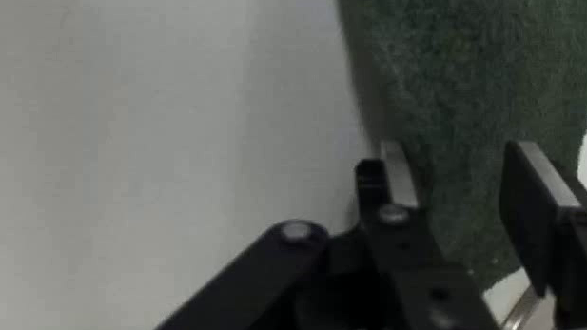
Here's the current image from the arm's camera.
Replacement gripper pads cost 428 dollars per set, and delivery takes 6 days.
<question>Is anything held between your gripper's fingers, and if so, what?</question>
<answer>Nothing seems to be held between them</answer>
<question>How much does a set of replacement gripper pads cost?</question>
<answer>428 dollars</answer>
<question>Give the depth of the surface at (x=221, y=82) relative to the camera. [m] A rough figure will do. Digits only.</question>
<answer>0.17</answer>
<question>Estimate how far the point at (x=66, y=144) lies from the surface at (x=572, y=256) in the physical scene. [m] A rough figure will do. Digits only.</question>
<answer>0.11</answer>
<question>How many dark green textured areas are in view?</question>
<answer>There is one dark green textured area.</answer>
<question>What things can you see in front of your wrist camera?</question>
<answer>Black gripper, pale surface, dark green textured material</answer>
